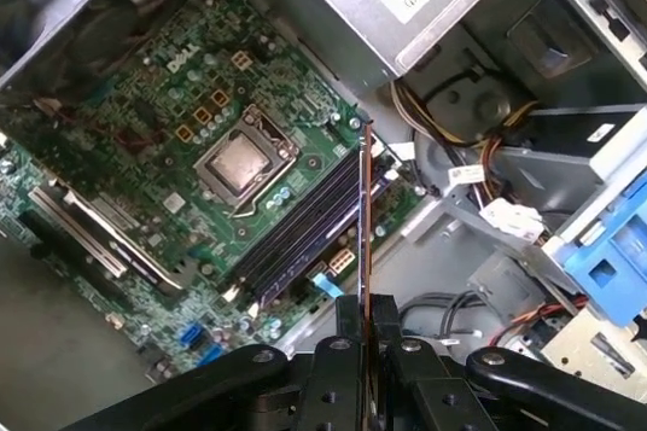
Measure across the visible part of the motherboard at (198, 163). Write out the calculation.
Physical size ≈ 24.7 cm
Edge pixels: (75, 288), (306, 56)
Size in the image = √((306 − 75)² + (288 − 56)²) = 327 px
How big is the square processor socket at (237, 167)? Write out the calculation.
Physical size ≈ 6.7 cm
Edge pixels: (213, 192), (277, 128)
Size in the image = √((277 − 213)² + (192 − 128)²) = 91 px
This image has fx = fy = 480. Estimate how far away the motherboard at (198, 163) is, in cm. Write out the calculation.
Depth = focal length × physical size ÷ size in the image = 480 × 24.7 ÷ 327 = 36.3 cm
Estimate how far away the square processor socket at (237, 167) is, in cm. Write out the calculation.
Depth = focal length × physical size ÷ size in the image = 480 × 6.7 ÷ 91 = 35.3 cm
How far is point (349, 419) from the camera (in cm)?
8.4
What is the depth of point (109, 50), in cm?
26.8
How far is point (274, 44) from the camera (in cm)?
35.1
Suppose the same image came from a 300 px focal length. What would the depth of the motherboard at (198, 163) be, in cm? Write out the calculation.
Depth = focal length × physical size ÷ size in the image = 300 × 24.7 ÷ 327 = 22.7 cm
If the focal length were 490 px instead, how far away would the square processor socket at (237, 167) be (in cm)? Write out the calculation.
Depth = focal length × physical size ÷ size in the image = 490 × 6.7 ÷ 91 = 36.1 cm
